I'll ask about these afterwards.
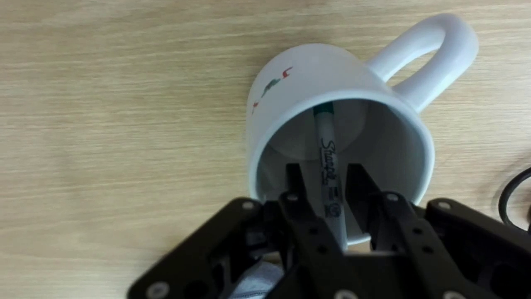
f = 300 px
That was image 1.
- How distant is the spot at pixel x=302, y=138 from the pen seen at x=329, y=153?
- Taking depth into account, the pen seen at x=329, y=153 and the spot at pixel x=302, y=138 are 69 mm apart.
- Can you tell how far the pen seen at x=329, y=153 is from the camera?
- Relative to the camera, the pen seen at x=329, y=153 sits at a depth of 183 mm.
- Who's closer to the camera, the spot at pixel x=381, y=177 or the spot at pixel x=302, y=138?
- Looking at the spot at pixel x=381, y=177 and the spot at pixel x=302, y=138, what sits nearer the lens is the spot at pixel x=381, y=177.
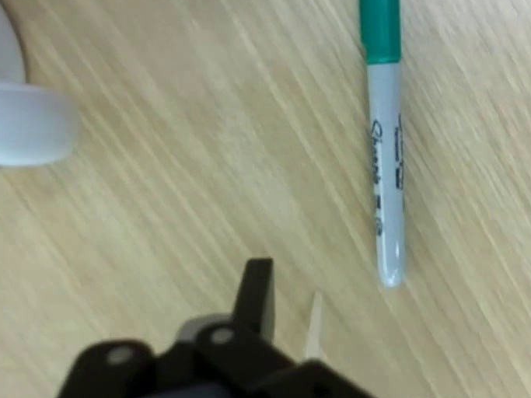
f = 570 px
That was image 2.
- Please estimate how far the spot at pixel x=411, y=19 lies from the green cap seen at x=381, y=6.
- The real-world distance between the spot at pixel x=411, y=19 and the green cap seen at x=381, y=6 is approximately 14 mm.
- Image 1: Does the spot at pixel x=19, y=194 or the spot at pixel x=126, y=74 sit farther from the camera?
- For the spot at pixel x=19, y=194 versus the spot at pixel x=126, y=74, the deeper object is the spot at pixel x=19, y=194.
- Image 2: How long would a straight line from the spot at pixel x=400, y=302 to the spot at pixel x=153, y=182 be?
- The vector from the spot at pixel x=400, y=302 to the spot at pixel x=153, y=182 has a length of 112 mm.
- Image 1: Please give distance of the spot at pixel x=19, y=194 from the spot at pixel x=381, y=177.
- The distance from the spot at pixel x=19, y=194 to the spot at pixel x=381, y=177 is 299 mm.
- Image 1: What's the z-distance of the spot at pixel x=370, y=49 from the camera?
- The spot at pixel x=370, y=49 is at a depth of 219 mm.
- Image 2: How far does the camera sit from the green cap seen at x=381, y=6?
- Seen from the camera, the green cap seen at x=381, y=6 lies at a depth of 202 mm.
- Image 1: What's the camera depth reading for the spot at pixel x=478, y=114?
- The z-distance from the camera to the spot at pixel x=478, y=114 is 244 mm.
